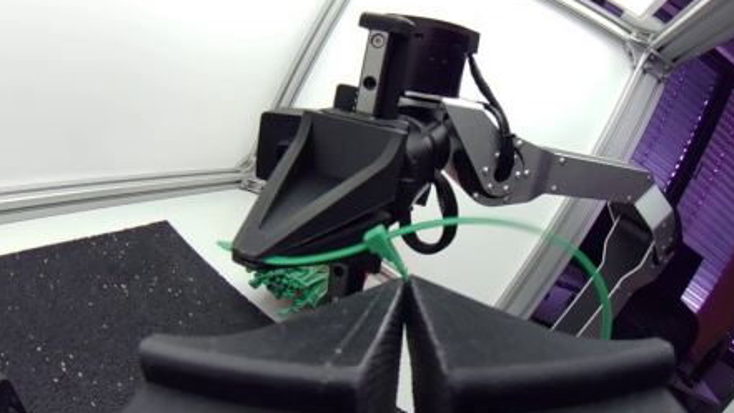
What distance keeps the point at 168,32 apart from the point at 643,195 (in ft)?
2.433

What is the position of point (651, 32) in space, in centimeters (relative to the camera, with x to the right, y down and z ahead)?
(58.0, -35.5, 55.1)

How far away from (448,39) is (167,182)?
2.180ft

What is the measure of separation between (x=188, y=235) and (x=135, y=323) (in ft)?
0.876

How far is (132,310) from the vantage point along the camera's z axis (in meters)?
0.410

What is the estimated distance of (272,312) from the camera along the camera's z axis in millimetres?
575

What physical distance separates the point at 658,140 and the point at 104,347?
2.844m

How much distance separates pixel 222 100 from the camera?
0.766 m

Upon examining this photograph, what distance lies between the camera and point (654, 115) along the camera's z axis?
1.953m

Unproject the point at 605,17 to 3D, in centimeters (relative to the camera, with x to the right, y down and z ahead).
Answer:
(50.6, -40.6, 61.9)

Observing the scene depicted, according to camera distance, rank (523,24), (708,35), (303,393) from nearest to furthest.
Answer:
1. (303,393)
2. (708,35)
3. (523,24)

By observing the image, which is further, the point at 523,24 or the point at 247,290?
the point at 523,24

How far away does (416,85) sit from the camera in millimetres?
221

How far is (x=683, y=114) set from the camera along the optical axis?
185.2cm

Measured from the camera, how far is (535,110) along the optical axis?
73.0 centimetres

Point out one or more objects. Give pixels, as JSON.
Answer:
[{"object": "tie", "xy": [388, 235]}]

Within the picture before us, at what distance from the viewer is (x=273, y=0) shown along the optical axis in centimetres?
70.4

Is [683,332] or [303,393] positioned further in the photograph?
[683,332]
